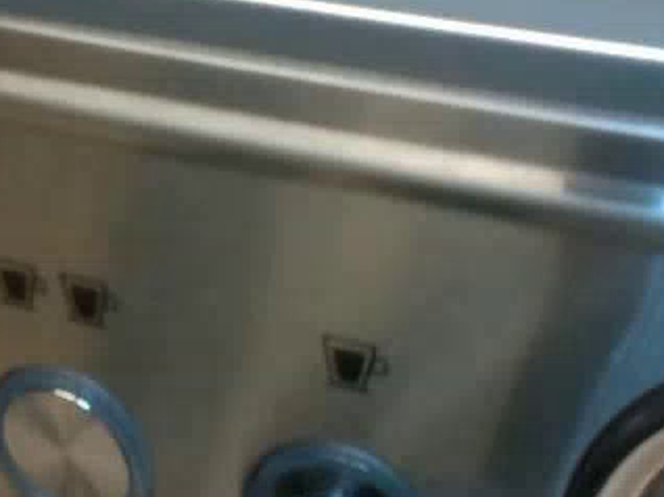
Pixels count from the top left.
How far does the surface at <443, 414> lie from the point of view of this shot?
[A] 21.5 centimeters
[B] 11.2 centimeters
[B]

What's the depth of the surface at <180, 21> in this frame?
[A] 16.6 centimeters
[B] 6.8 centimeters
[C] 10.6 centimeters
[C]

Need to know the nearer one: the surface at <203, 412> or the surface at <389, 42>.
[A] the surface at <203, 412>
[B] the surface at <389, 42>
[B]

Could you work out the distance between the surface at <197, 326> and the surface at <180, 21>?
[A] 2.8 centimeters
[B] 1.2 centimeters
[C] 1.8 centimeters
[A]

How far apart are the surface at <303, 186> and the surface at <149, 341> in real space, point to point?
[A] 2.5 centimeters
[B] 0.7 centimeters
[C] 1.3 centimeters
[A]

